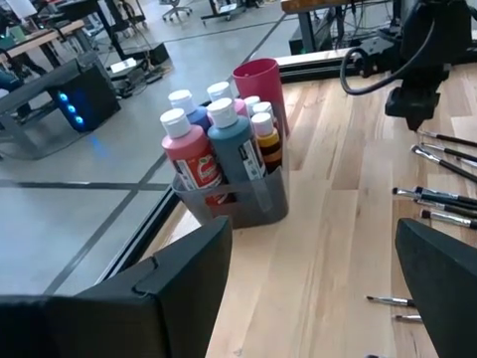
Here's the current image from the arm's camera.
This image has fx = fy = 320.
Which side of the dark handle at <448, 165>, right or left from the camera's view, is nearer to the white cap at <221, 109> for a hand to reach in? left
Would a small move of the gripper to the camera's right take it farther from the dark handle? no
